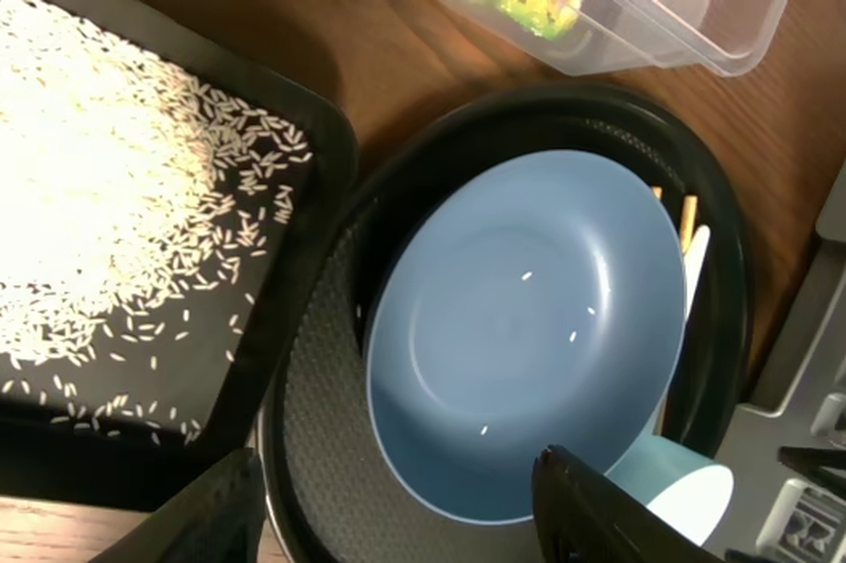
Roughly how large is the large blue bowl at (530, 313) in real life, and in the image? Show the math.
Real size ≈ 20.5 cm
Edges: (438, 512), (613, 162)
Size in the image = √((613 - 438)² + (512 - 162)²) = 391 px
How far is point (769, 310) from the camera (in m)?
0.421
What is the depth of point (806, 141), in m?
0.394
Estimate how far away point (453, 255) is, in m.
0.285
